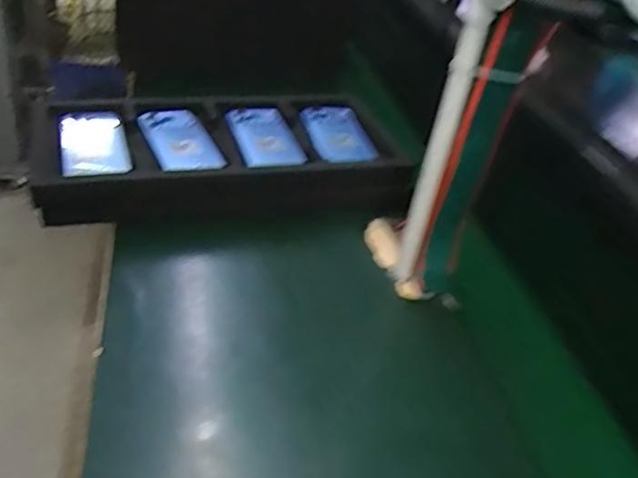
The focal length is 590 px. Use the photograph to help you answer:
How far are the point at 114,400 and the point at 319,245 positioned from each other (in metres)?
0.303

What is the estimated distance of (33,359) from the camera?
1388mm

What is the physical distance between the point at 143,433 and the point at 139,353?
8.1cm

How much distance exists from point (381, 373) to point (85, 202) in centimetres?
36.9

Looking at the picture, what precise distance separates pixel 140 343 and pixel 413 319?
276 millimetres

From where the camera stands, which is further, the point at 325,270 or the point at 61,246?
the point at 61,246

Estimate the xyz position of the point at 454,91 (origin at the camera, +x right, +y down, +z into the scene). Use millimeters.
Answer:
(126, -139, 564)

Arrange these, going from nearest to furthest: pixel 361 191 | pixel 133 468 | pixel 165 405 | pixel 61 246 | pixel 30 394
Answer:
pixel 133 468 → pixel 165 405 → pixel 361 191 → pixel 30 394 → pixel 61 246

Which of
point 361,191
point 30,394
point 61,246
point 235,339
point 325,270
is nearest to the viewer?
point 235,339

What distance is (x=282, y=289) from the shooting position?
0.628m

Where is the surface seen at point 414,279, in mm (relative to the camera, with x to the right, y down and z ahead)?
(102, 43, 653)

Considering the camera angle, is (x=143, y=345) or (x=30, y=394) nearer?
(x=143, y=345)

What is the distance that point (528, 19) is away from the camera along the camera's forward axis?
0.512 meters

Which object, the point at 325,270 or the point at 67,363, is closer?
the point at 325,270

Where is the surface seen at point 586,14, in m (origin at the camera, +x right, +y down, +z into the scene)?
(0.206, -0.175, 0.473)

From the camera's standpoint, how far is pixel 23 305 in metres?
1.563

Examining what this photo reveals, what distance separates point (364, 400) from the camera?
0.536 metres

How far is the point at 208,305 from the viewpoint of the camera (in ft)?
1.942

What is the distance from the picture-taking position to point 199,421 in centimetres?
49.3

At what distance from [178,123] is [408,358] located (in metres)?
0.450

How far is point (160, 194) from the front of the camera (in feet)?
2.176

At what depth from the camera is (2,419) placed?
3.956 feet

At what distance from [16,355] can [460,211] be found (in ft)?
4.064
